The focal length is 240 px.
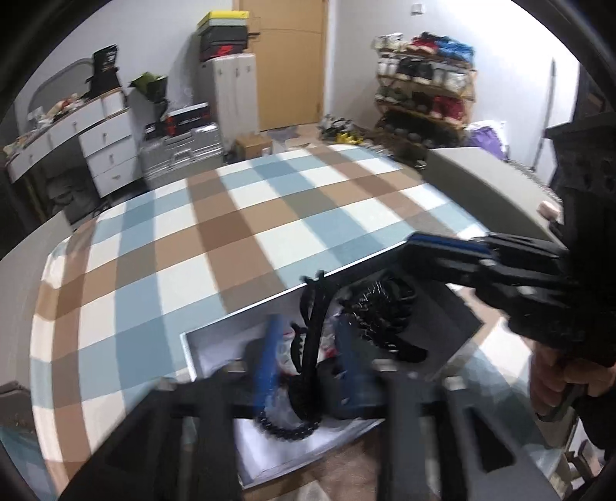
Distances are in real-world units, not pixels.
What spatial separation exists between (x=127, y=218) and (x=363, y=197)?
0.393 meters

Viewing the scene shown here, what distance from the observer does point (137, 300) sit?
208mm

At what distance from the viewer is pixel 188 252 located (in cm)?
25.9

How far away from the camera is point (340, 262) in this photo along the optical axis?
25.4cm

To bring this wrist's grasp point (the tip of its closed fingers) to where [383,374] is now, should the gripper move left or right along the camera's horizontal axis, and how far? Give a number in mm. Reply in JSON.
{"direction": "right", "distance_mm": 26}

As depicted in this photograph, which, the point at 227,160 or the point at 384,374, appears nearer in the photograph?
the point at 384,374

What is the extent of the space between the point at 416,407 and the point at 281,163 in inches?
17.48

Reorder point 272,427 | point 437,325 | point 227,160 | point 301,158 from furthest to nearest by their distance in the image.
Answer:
point 227,160 → point 301,158 → point 437,325 → point 272,427

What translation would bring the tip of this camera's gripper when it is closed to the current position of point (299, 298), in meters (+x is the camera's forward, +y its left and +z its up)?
(0.026, 0.006, 0.012)

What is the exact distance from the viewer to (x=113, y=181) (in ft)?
3.411

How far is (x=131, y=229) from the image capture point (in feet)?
0.948

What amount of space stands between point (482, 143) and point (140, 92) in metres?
2.151

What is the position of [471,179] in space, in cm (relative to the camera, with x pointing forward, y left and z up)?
(36.8, -32.4, 16.6)

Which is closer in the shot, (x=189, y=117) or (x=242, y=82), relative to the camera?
(x=189, y=117)

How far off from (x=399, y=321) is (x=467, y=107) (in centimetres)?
153.7

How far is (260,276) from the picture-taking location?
238 mm

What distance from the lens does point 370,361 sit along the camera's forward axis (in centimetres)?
8.0

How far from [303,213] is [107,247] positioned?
0.992 ft

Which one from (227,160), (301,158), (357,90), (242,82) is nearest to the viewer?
(301,158)

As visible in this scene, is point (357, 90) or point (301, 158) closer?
point (301, 158)

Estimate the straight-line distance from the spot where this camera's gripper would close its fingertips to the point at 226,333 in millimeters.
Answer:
55

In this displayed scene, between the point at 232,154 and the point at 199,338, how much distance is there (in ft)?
5.087

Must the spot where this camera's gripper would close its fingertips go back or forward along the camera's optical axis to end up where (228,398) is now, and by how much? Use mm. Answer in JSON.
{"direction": "back", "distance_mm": 66}

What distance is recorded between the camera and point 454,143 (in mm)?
1119

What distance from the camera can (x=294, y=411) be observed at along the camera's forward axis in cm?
13.4

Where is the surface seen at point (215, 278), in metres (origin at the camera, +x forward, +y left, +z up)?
(0.234, 0.097, -0.016)

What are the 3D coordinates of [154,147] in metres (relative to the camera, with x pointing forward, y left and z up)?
(0.925, 0.792, 0.598)
